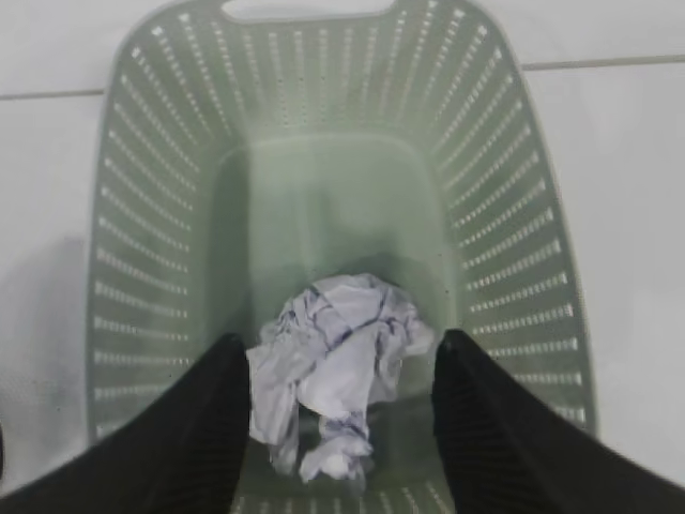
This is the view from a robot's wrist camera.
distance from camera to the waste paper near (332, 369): 20.1 cm
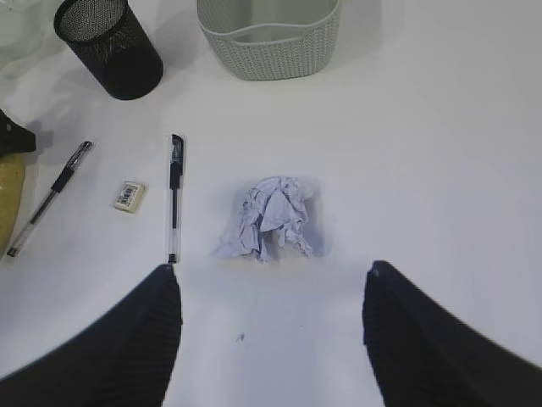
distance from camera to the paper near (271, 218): 38.5 cm
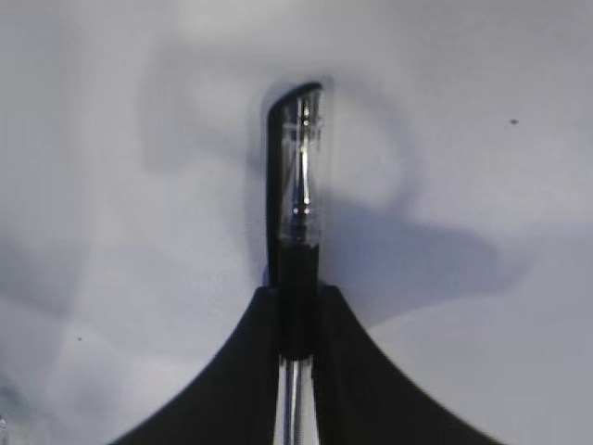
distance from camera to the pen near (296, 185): 10.5 cm
